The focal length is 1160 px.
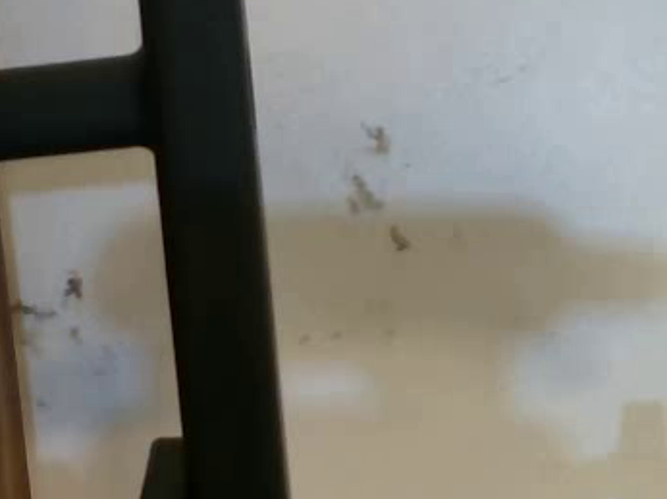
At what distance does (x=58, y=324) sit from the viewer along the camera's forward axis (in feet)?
0.791

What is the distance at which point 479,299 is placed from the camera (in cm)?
23.6

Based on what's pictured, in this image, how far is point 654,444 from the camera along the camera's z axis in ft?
0.777

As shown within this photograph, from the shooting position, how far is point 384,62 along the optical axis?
234 millimetres

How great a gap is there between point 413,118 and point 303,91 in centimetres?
2.3

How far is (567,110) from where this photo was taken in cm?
23.3

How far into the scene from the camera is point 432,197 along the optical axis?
0.771 ft

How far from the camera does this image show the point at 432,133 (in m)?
0.234

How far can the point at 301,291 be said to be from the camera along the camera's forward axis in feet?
0.781

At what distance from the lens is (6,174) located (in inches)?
9.41

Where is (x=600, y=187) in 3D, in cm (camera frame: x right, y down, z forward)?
(5.2, -1.2, 23.3)

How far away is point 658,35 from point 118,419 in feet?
0.433

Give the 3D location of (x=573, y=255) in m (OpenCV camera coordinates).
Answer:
(0.047, 0.001, 0.235)

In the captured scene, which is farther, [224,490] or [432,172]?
[432,172]

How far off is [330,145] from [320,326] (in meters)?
0.037

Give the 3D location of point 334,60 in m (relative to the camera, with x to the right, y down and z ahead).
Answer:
(0.000, -0.038, 0.234)

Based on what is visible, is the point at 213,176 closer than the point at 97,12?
Yes

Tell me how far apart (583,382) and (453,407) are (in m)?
0.026

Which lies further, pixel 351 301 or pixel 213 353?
pixel 351 301

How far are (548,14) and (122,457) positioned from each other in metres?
0.124

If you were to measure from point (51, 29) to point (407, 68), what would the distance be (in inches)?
2.87
